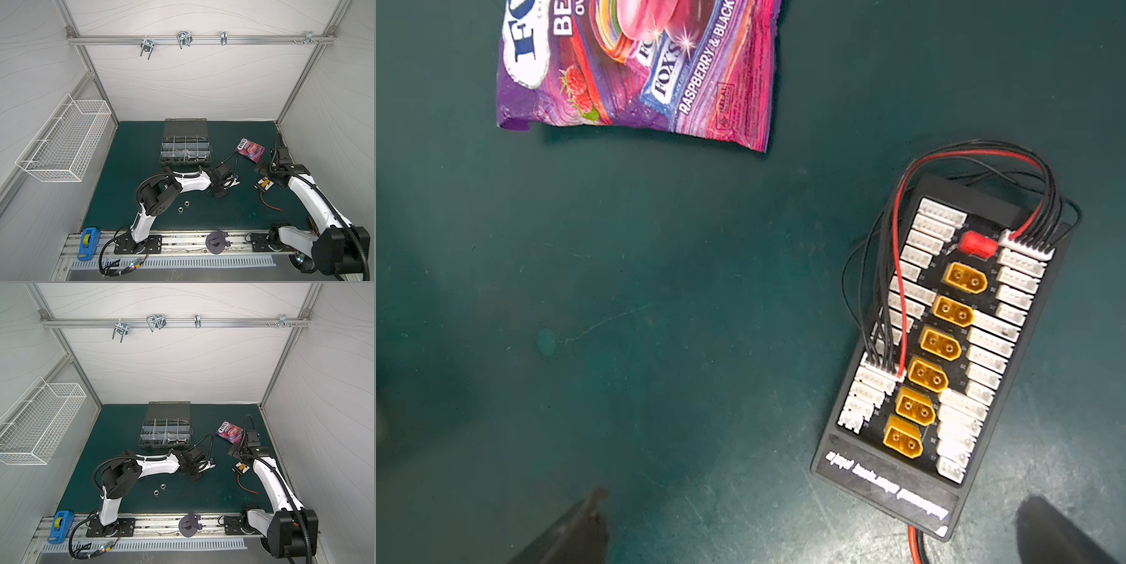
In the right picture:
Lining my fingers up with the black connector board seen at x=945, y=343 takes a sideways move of 6 cm to the right.
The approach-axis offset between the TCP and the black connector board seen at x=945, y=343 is 9 cm.
